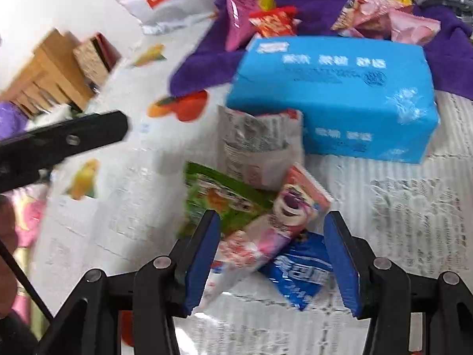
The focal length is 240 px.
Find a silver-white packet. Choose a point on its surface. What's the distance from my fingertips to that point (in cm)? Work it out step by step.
Where the fingertips would meet: at (274, 221), depth ≈ 12.9 cm
Silver-white packet: at (256, 146), depth ≈ 17.0 cm
Forward = object depth − fingertip depth = 17.0 − 12.9 = 4.1 cm
Right of the fingertips ≈ -1.3 cm
Down from the fingertips ≈ -4.2 cm
Distance = √(forward² + right² + down²) = √(4.1² + (-1.3)² + (-4.2)²) = 6.0 cm
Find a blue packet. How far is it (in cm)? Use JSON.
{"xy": [298, 276], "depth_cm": 13.2}
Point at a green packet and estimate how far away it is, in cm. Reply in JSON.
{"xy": [220, 197], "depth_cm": 16.2}
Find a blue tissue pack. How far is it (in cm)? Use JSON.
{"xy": [334, 99], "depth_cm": 15.2}
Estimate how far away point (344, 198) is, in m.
0.17
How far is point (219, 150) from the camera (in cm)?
19.4
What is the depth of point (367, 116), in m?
0.15
